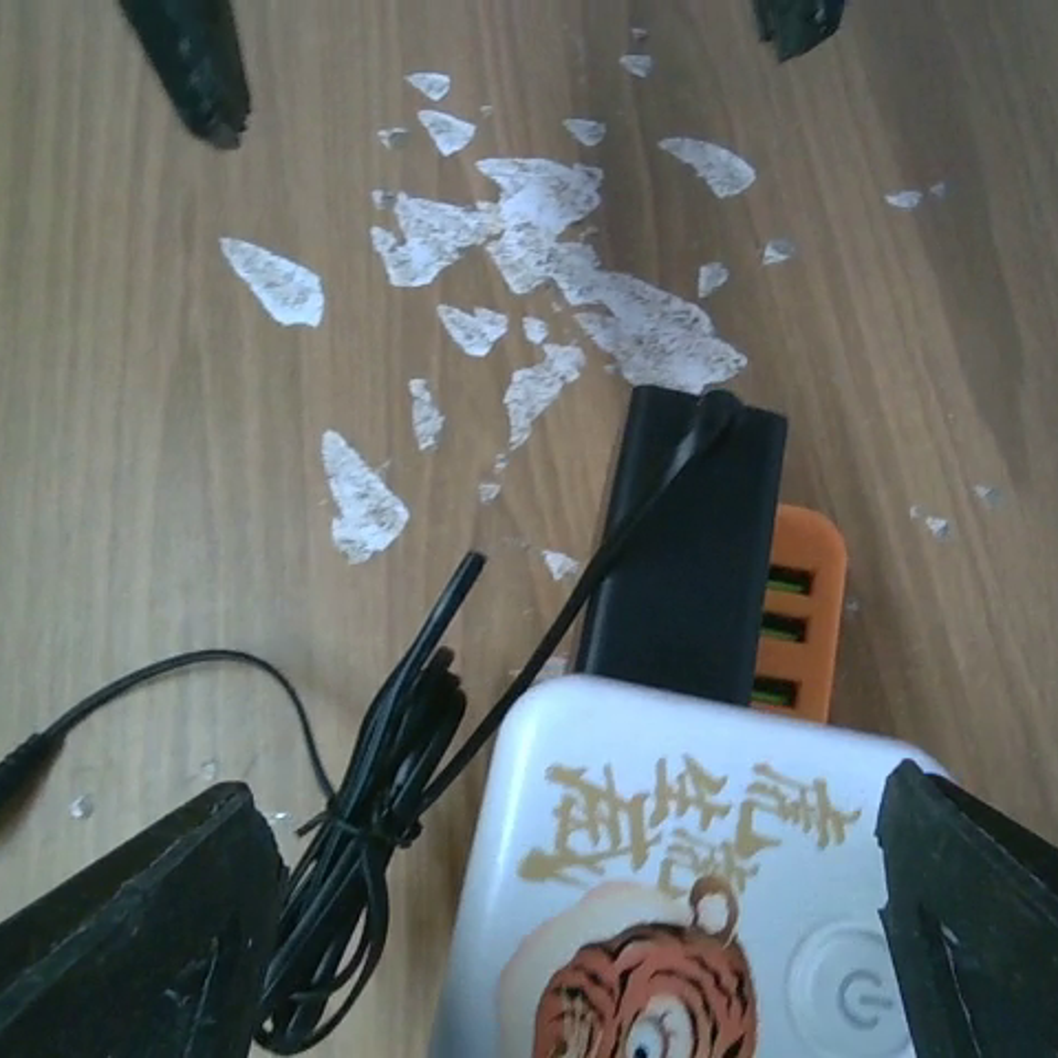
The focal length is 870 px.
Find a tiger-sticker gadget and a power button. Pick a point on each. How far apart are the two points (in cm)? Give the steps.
Tiger-sticker gadget: pixel (642, 975), depth: about 9.1 cm
Power button: pixel (847, 1008), depth: about 9.1 cm
Gap across the image: about 2.2 cm
Depth gap = 9.1 - 9.1 = 0.0 cm
Distance = sqrt(gap across the image^2 + depth gap^2) = sqrt(2.2^2 + 0.0^2) = 2.2 cm
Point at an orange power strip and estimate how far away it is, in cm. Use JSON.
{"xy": [803, 605], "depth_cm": 16.5}
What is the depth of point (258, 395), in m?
0.214
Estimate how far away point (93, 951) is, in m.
0.062
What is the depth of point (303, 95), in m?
0.241
